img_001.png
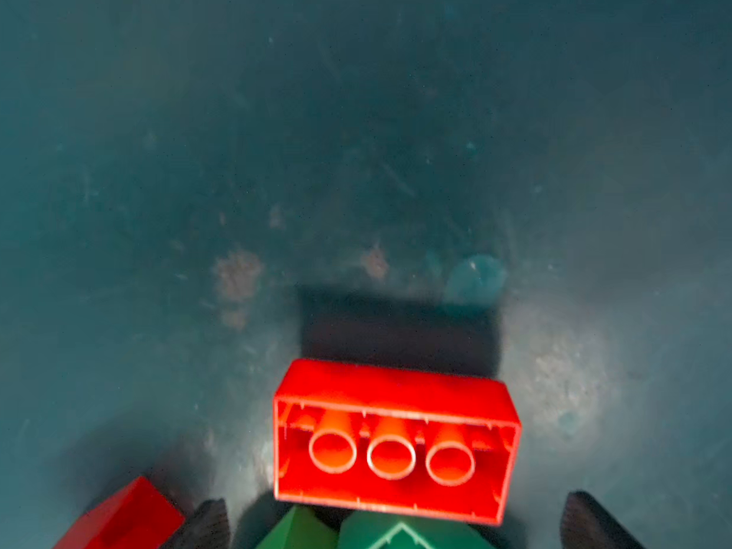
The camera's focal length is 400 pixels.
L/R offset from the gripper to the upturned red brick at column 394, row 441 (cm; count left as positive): -0.6
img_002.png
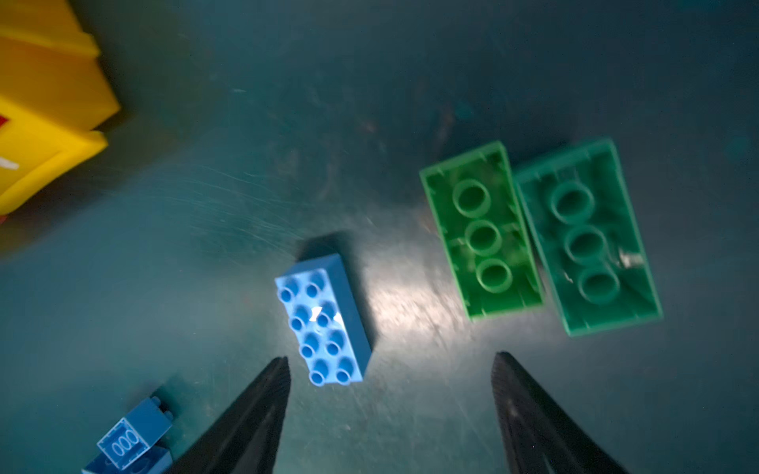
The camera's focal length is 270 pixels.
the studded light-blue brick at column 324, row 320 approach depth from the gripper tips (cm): 4.1
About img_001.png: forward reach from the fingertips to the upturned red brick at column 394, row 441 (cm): 2.0
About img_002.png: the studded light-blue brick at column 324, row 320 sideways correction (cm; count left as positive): 2.7
